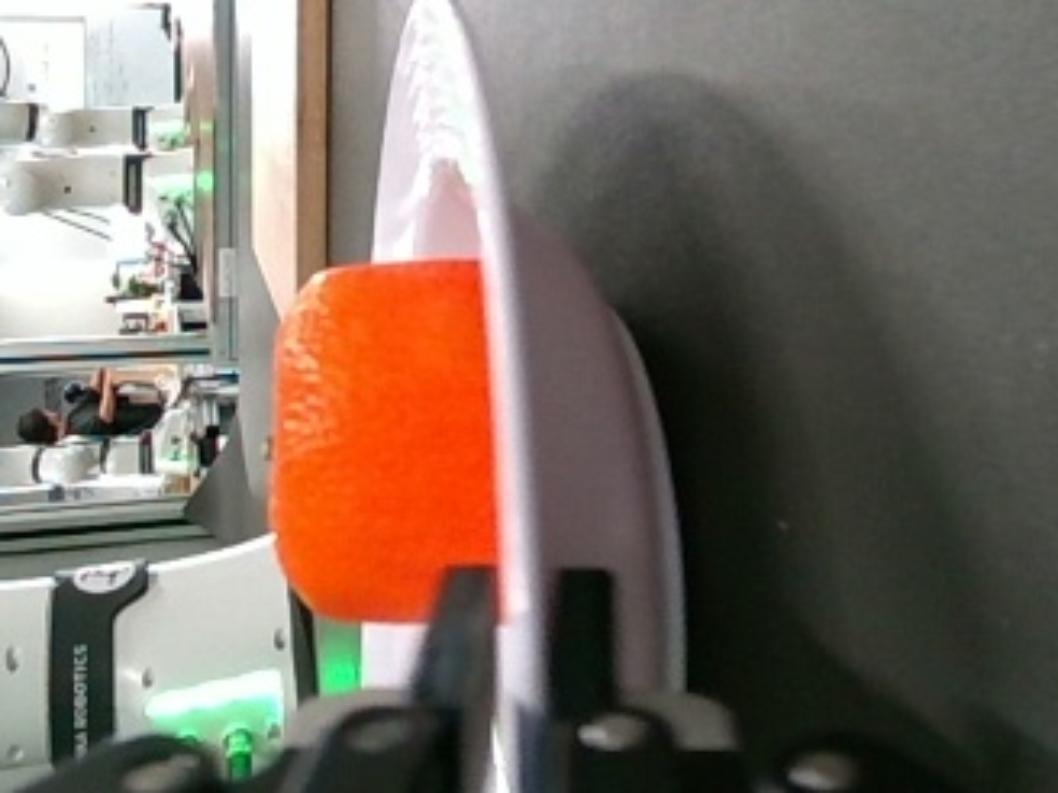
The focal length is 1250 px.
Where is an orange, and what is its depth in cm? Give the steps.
Position in the image: (385, 456)
Edge pixels: (383, 265), (383, 620)
Apparent span = 620 − 265 = 355 px
Actual span ≈ 5.7 cm
Depth = focal length × actual span ÷ apparent span = 1250 × 5.7 ÷ 355 = 20.1 cm
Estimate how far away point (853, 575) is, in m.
0.158
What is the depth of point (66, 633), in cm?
72.9
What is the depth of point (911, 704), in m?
0.146
